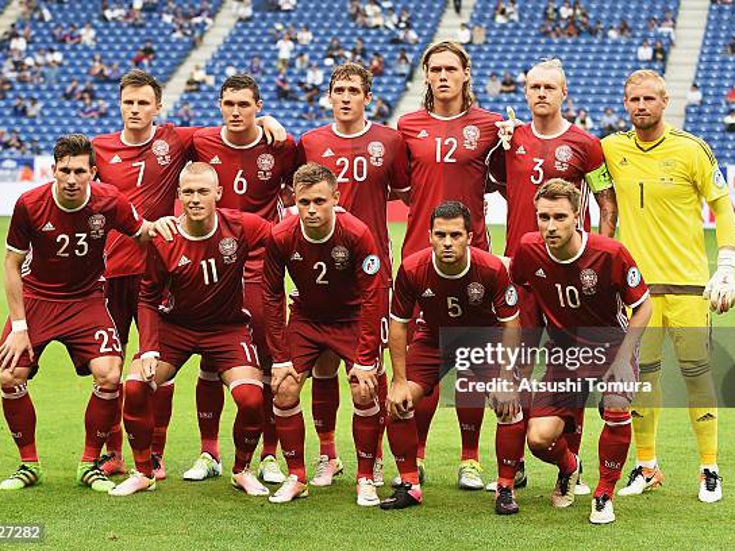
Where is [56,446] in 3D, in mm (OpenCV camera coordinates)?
(-2024, 1111, 8355)

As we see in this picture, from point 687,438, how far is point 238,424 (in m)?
3.22

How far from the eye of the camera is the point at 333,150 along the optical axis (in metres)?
7.65

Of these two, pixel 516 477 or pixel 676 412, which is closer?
pixel 516 477

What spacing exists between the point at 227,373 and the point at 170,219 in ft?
3.01

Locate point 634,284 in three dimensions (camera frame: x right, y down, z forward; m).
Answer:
(1.37, 0.04, 6.58)

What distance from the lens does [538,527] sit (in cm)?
646

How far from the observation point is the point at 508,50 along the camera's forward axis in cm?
3276

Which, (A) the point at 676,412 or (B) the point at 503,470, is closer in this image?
(B) the point at 503,470

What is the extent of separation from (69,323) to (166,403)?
772 mm

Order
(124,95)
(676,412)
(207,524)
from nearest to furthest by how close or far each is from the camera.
(207,524) < (124,95) < (676,412)

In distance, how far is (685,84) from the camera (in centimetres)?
3128

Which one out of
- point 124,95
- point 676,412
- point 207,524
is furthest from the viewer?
point 676,412

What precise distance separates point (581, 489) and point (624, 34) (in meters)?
26.8

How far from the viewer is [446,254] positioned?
6657 mm

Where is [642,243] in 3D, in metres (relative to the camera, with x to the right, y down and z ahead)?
(1.54, -0.18, 7.21)

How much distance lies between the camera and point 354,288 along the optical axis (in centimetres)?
727

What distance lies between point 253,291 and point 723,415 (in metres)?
3.75

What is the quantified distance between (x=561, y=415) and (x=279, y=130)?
248cm

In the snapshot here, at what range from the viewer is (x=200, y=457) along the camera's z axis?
7.74 metres

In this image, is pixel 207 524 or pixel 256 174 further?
pixel 256 174

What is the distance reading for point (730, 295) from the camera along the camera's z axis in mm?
6684

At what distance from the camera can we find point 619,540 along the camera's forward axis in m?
6.19
